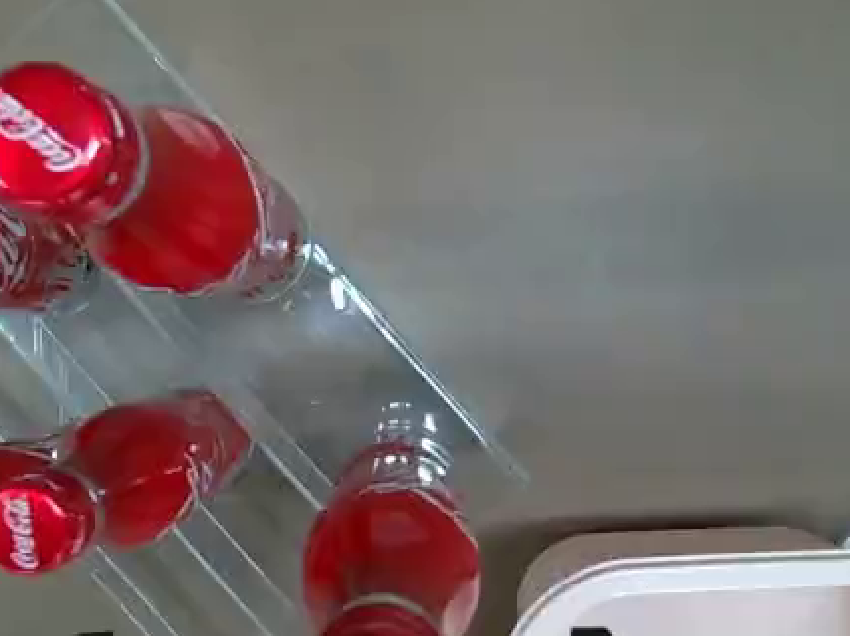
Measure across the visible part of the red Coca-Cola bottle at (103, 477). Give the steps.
Actual size ~ 4.7 cm
Edges: (71, 431), (148, 541)
Size in the image = sqrt((148 - 71)**2 + (541 - 431)**2) = 134 px
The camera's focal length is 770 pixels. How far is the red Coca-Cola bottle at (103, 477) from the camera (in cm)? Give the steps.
Depth = focal length * actual size / size in the image = 770 * 4.7 / 134 = 27.0 cm
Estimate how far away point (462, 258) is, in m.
0.466
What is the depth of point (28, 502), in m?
0.208
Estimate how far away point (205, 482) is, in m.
0.308
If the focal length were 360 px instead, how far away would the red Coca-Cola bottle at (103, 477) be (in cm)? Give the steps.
Depth = focal length * actual size / size in the image = 360 * 4.7 / 134 = 12.6 cm
